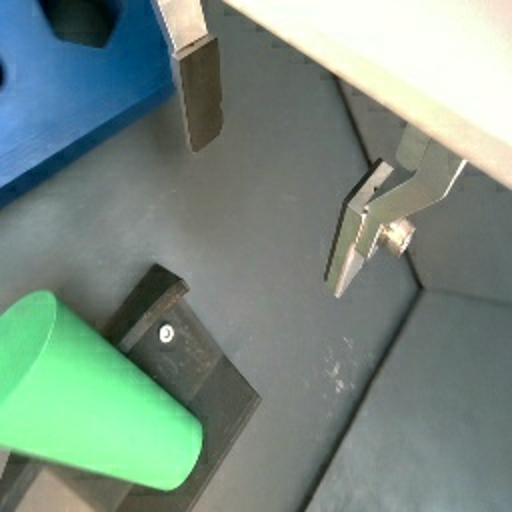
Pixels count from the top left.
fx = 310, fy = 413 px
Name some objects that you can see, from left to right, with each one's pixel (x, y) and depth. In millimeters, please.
green cylinder: [67, 395]; 114 mm
blue box with holes: [75, 73]; 158 mm
black plastic holder: [155, 327]; 226 mm

